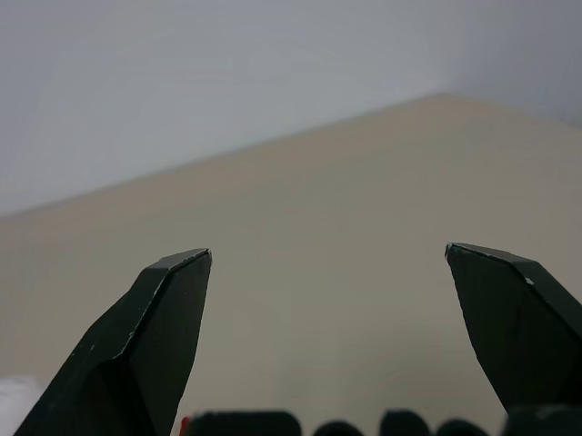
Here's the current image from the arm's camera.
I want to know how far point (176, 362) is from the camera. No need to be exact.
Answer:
About 8 cm.
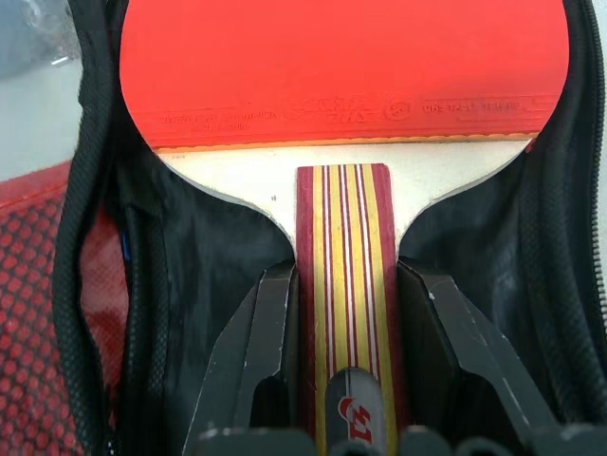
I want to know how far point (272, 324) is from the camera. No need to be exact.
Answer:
About 7 cm.
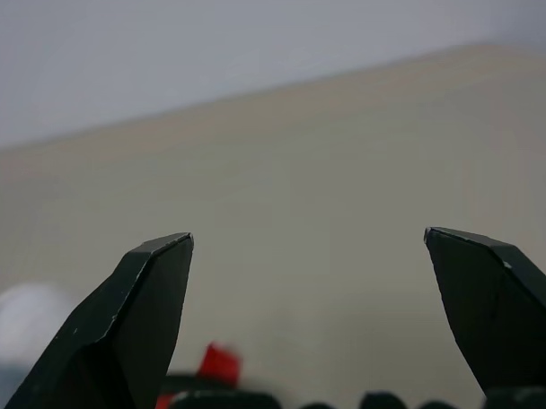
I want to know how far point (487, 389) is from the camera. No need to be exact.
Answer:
About 8 cm.
